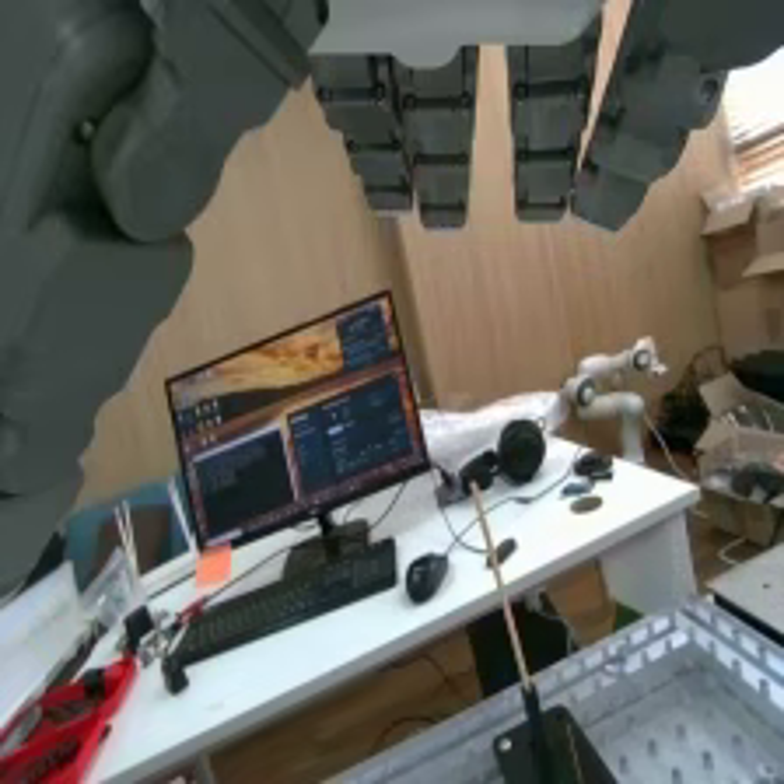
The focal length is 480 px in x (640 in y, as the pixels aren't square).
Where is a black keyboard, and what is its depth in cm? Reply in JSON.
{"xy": [274, 607], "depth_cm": 89.2}
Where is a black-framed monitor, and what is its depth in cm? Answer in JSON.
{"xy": [316, 418], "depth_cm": 104.8}
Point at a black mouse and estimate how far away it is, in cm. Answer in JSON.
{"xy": [425, 575], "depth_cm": 77.7}
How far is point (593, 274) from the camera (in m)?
2.79
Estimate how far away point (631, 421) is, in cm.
247.8
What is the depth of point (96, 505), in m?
2.36
